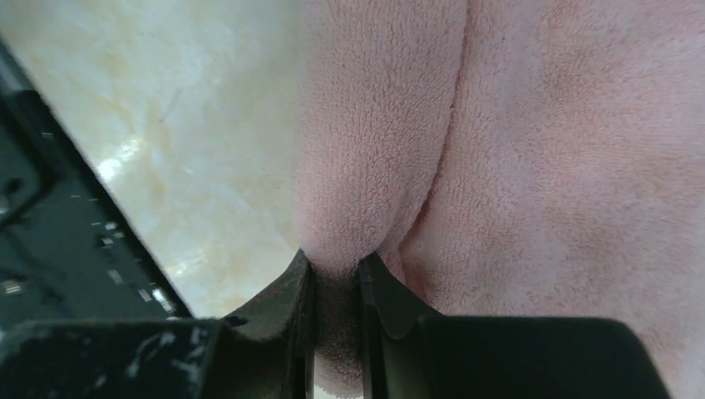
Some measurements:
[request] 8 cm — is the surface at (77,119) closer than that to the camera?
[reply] no
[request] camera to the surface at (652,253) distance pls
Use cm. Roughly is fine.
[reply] about 13 cm
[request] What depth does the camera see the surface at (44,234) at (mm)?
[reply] about 194 mm
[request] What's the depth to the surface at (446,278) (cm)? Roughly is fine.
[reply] about 15 cm
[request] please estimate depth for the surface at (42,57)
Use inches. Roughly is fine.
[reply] about 7 in
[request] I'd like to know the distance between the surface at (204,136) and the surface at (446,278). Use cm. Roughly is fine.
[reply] about 13 cm
